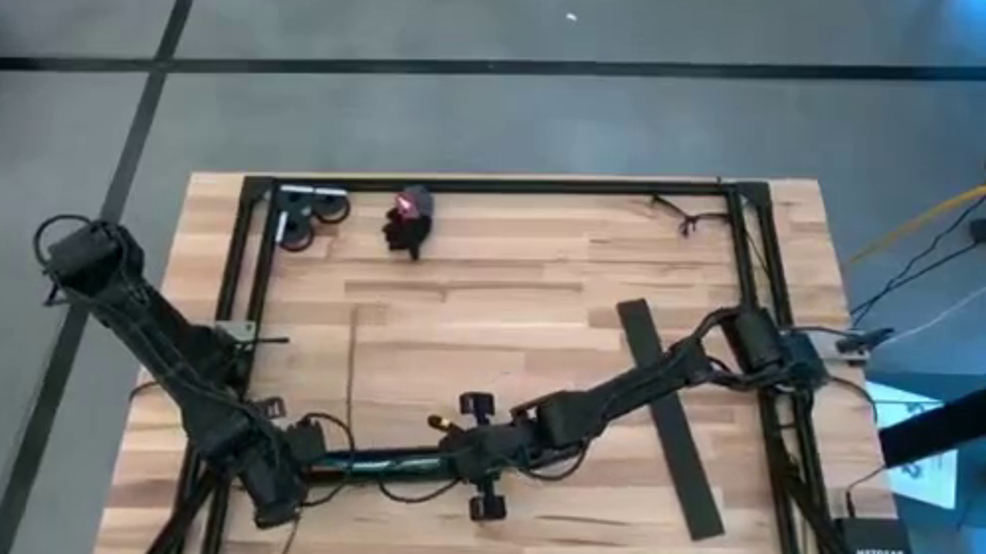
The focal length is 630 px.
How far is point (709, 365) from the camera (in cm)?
69.7
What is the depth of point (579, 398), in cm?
77.3
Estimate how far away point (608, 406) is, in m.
0.751
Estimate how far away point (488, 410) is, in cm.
93.3
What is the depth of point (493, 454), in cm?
76.8
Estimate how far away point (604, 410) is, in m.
0.753
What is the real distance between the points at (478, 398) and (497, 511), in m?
0.159
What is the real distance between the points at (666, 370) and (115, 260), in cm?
63.9
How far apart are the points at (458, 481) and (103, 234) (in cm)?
51.8
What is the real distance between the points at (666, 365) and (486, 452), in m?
0.239
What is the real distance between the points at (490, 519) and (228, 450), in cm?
35.4
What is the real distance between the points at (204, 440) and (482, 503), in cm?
36.6
